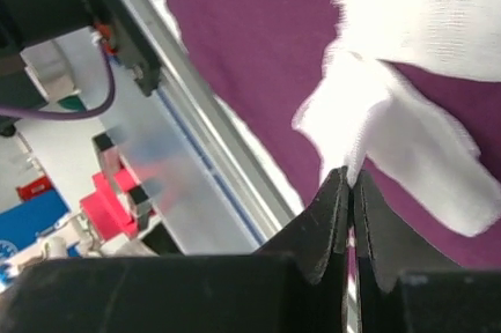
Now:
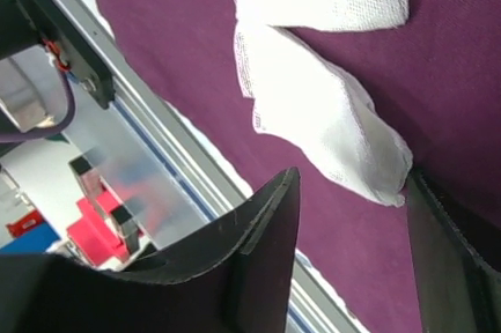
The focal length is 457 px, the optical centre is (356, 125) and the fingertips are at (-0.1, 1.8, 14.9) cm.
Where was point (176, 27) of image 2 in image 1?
[253, 35]
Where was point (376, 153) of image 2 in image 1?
[467, 194]
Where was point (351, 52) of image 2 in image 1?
[459, 96]
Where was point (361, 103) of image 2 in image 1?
[462, 148]
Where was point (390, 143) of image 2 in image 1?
[486, 191]
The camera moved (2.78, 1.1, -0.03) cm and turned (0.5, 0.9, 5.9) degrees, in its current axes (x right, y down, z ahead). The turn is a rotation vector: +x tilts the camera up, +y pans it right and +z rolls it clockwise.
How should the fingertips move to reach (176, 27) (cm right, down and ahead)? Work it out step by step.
In image 1: (253, 35)
Lens distortion: small
Without the rotation = (253, 35) rotated by (-0.5, -0.9, -5.9) degrees = (237, 50)
Shift in x = 237 - 176 = 61 px
Pixels from centre = 237 - 356 = -119 px
Depth = (focal length * move right - pixels from centre * move ahead) / shift = (457 * 2.78 - (-119) * (-0.03)) / 61 = (1270.46 - 3.57) / 61 = 1266.89 / 61 = 20.8 cm
Right of the camera = (x - centre x) * depth / focal length = (176 - 356) * 20.8 / 457 = -8.2 cm
Down from the camera = (y - centre y) * depth / focal length = (27 - 125) * 20.8 / 457 = -4.5 cm
Offset = (right, down, depth) - fingertips = (-8.2, -4.5, 20.8) - (-0.1, 1.8, 14.9) = (-8.1, -6.3, 5.9) cm
Between the fingers? no
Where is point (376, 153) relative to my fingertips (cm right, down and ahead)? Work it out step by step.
In image 1: (467, 194)
Lens distortion: small
Without the rotation = (467, 194) rotated by (-0.5, -0.9, -5.9) degrees = (466, 186)
Shift in x = 466 - 376 = 90 px
Pixels from centre = 466 - 356 = 110 px
Depth = (focal length * move right - pixels from centre * move ahead) / shift = (457 * 2.78 - 110 * (-0.03)) / 90 = (1270.46 - (-3.3)) / 90 = 1273.76 / 90 = 14.2 cm
Right of the camera = (x - centre x) * depth / focal length = (376 - 356) * 14.2 / 457 = 0.6 cm
Down from the camera = (y - centre y) * depth / focal length = (153 - 125) * 14.2 / 457 = 0.9 cm
Offset = (right, down, depth) - fingertips = (0.6, 0.9, 14.2) - (-0.1, 1.8, 14.9) = (0.7, -0.9, -0.7) cm
Between the fingers? maybe
